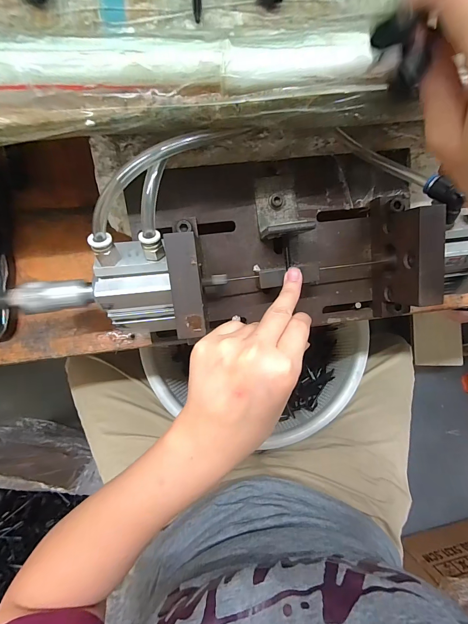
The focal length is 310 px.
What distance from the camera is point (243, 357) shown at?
7.00 inches

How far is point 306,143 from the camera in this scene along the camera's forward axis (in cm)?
28.0

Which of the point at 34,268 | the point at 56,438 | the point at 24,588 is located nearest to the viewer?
the point at 24,588

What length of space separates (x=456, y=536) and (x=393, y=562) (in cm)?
80.6

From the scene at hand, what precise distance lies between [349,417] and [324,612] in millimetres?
294

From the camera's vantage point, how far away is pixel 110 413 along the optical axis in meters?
0.425

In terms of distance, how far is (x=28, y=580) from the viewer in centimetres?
22.5

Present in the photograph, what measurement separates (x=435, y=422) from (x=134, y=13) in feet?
4.095

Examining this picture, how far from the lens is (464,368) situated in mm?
984

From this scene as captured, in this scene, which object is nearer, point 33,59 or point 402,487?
point 33,59

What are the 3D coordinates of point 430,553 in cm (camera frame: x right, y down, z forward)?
(57.6, 71.0, 81.6)

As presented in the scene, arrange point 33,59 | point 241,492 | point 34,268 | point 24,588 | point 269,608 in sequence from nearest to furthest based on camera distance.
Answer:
point 33,59, point 269,608, point 24,588, point 34,268, point 241,492

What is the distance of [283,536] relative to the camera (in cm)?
28.8

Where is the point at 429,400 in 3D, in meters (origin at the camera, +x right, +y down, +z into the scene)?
(0.694, 0.317, 1.022)

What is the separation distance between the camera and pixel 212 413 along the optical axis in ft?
0.621

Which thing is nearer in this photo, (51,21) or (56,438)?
(51,21)

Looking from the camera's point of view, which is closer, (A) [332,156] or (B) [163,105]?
(B) [163,105]

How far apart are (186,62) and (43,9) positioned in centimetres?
9.9

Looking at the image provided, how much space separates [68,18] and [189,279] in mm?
164

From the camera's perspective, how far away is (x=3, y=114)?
18.5cm

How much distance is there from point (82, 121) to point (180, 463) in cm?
21.3

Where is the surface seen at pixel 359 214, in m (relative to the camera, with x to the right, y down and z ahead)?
(0.115, -0.087, 0.279)

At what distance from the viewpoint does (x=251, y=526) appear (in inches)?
12.46
